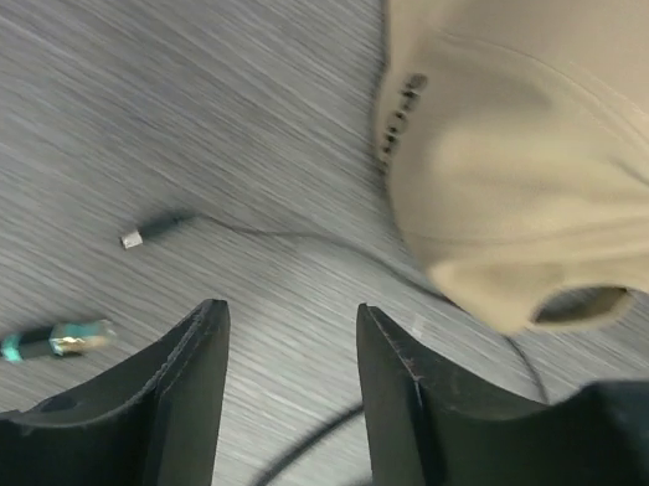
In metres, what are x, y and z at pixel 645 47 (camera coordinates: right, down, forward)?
(0.099, -0.060, 0.155)

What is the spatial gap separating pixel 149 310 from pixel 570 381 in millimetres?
230

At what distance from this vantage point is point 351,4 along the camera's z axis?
22.7cm

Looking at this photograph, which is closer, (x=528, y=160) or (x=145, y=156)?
(x=528, y=160)

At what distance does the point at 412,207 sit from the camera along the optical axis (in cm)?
20.0

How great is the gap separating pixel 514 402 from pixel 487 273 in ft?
0.44

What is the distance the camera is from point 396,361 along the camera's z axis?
3.80 inches

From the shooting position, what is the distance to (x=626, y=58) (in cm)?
15.6

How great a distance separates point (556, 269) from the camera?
20.9 centimetres

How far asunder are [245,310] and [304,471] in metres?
0.09

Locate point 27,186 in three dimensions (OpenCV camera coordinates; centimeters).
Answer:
(-12.8, -2.4, 20.4)

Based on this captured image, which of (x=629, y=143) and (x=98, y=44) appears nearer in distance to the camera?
(x=629, y=143)

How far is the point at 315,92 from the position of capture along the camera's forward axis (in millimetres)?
227

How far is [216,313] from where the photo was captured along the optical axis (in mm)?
131

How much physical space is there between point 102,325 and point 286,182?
0.11m

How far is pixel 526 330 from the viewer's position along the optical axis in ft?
0.87

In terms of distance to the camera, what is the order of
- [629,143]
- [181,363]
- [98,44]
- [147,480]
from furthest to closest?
[98,44], [629,143], [181,363], [147,480]

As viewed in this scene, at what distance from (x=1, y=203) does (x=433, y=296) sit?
0.676 ft

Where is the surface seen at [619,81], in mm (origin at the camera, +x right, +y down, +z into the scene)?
(92, -50, 156)

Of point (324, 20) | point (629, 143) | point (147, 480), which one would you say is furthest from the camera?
point (324, 20)

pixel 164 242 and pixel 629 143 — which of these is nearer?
pixel 629 143

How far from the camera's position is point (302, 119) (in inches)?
8.92

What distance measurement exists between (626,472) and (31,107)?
233mm
